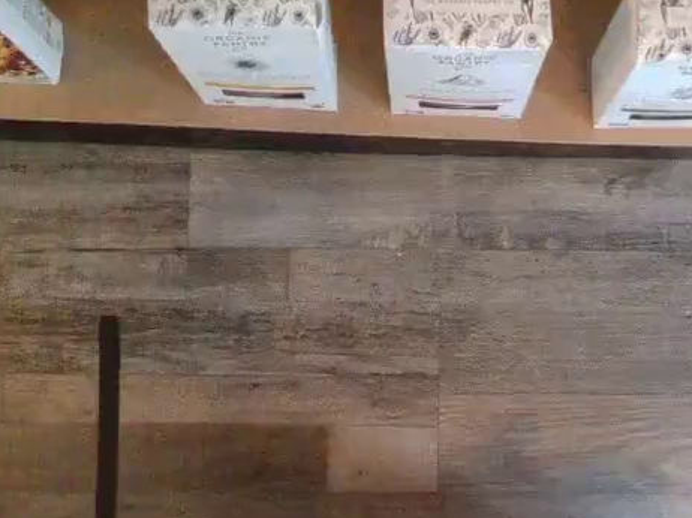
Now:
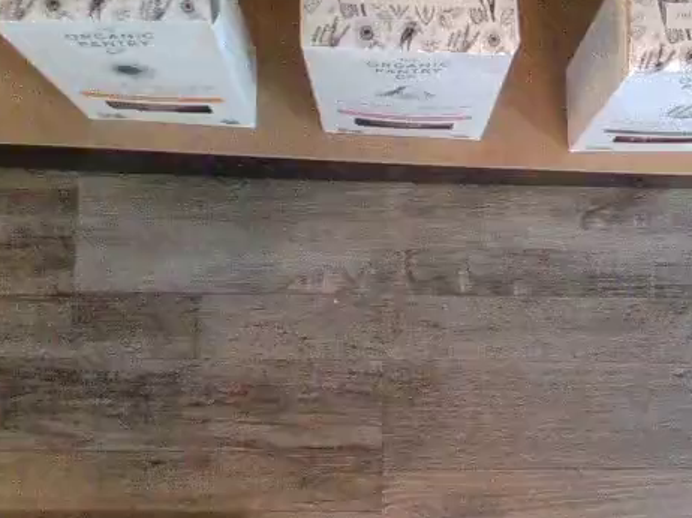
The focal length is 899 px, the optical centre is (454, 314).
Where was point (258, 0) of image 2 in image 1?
[339, 6]
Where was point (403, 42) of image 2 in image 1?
[462, 41]
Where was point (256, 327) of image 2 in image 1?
[335, 275]
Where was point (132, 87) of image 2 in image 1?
[246, 78]
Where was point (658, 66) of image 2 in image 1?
[660, 57]
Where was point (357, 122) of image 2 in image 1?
[420, 104]
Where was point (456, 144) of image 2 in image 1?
[501, 122]
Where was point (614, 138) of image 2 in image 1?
[630, 116]
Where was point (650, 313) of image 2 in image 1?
[664, 265]
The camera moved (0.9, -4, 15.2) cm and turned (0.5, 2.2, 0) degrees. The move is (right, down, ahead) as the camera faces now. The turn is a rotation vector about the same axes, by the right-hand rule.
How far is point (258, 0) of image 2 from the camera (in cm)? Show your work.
In image 1: (339, 6)
Lens distortion: small
Corrected for the turn = (339, 6) rotated by (-0.5, -2.2, 0) degrees = (304, 13)
Disparity in x = 304 - 258 = 46 px
Pixels from centre = 304 - 454 = -150 px
Depth = (focal length × move right - pixels from centre × move ahead) / disparity = (899 × 0.9 - (-150) × 15.2) / 46 = (809.1 - (-2280)) / 46 = 3089.1 / 46 = 67.2 cm
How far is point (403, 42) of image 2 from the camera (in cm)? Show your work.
In image 1: (462, 41)
Lens distortion: small
Corrected for the turn = (462, 41) rotated by (-0.5, -2.2, 0) degrees = (427, 49)
Disparity in x = 427 - 403 = 24 px
Pixels from centre = 427 - 454 = -27 px
Depth = (focal length × move right - pixels from centre × move ahead) / disparity = (899 × 0.9 - (-27) × 15.2) / 24 = (809.1 - (-410.4)) / 24 = 1219.5 / 24 = 50.8 cm
